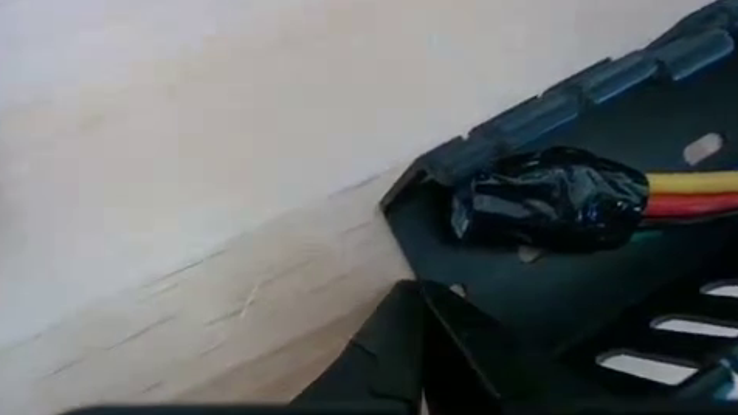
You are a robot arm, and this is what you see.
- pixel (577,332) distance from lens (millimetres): 103
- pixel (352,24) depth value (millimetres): 109
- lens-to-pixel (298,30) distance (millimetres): 107
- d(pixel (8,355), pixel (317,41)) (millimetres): 86
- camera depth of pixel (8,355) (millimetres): 95
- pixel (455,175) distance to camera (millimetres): 92
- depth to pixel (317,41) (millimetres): 108
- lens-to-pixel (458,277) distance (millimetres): 102
